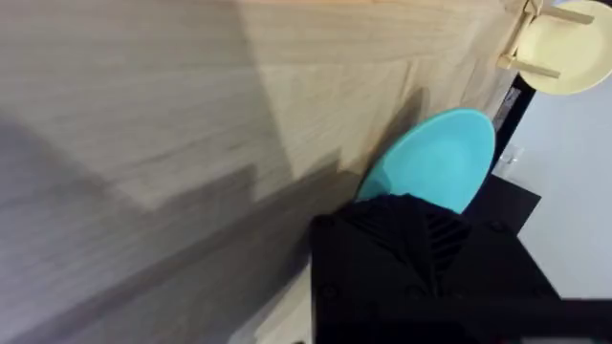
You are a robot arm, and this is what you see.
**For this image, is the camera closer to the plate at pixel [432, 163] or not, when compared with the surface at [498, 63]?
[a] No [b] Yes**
b

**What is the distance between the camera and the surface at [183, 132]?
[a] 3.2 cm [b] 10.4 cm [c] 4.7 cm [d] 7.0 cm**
d

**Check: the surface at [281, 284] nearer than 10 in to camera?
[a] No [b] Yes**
b

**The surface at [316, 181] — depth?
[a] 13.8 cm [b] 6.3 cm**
a

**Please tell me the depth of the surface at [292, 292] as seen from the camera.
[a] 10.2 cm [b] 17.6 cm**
b

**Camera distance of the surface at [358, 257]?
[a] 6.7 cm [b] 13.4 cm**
b

